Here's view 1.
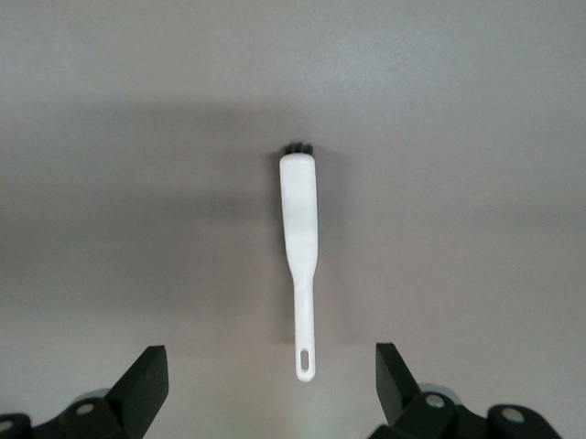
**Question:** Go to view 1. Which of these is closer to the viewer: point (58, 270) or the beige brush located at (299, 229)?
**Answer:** beige brush located at (299, 229)

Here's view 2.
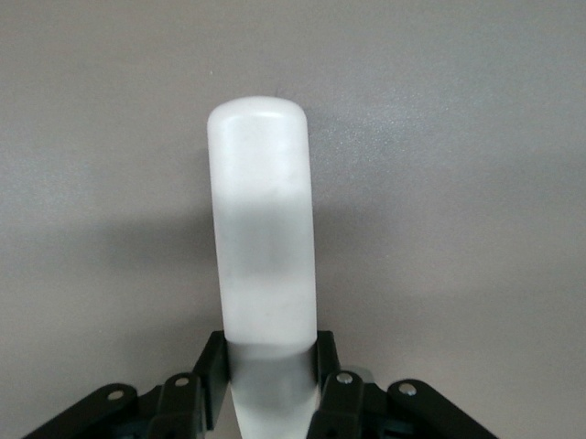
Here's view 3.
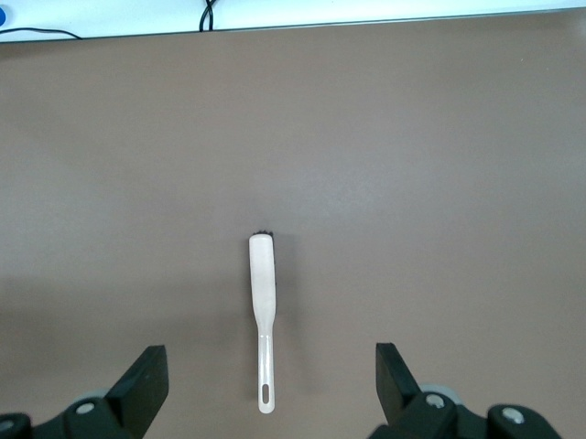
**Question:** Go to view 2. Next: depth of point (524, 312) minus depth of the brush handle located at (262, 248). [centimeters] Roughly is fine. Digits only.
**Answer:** 6

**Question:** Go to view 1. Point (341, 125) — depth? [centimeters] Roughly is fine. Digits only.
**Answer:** 41

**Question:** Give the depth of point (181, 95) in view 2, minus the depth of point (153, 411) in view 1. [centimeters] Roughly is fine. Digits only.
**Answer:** 5

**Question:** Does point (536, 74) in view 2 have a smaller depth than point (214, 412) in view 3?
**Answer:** yes

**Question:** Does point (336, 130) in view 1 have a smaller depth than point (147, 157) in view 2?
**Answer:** no

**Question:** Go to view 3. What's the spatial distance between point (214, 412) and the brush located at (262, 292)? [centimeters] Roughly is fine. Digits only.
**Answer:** 24

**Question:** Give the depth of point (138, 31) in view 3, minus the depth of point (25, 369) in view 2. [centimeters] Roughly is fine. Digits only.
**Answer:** 42

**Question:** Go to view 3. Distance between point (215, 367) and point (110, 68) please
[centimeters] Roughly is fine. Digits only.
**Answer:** 56

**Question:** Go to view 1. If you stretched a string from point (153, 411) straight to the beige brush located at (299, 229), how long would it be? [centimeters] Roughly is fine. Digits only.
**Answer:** 28

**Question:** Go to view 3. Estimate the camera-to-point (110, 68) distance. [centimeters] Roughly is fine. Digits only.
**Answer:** 63

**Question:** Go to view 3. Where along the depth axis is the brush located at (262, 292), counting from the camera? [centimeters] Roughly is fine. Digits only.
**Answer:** 58

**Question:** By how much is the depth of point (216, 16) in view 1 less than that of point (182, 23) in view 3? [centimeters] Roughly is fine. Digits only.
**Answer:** 26

